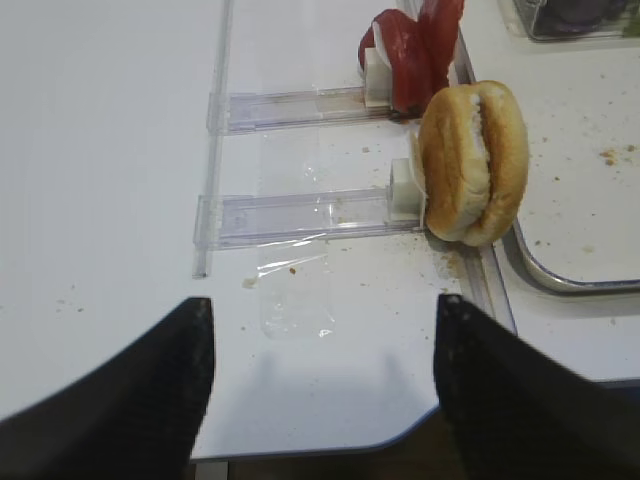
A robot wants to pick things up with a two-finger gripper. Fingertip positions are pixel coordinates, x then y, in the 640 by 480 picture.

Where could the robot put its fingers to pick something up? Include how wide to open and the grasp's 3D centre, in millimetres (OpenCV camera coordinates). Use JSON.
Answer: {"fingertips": [[379, 161], [535, 138]], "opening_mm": 87, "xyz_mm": [76, -37, 272]}

